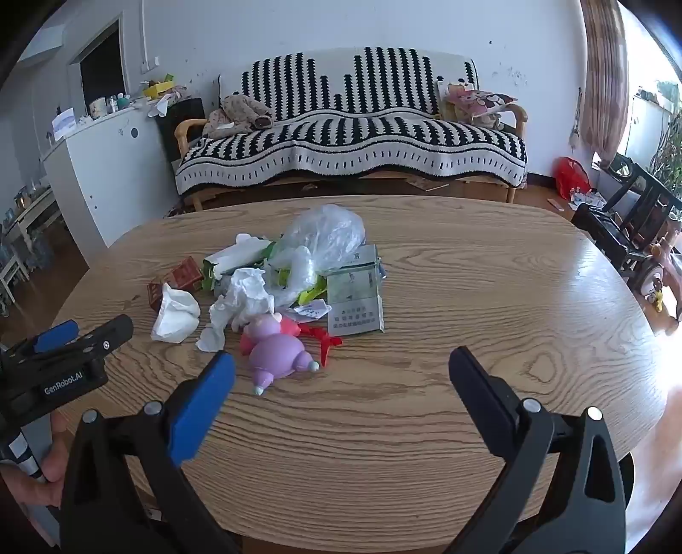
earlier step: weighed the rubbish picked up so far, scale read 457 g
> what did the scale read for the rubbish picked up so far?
457 g
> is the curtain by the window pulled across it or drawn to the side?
drawn to the side
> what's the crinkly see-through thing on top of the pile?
a clear plastic bag
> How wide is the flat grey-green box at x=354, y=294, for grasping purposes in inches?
2.2
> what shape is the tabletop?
oval
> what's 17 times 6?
102
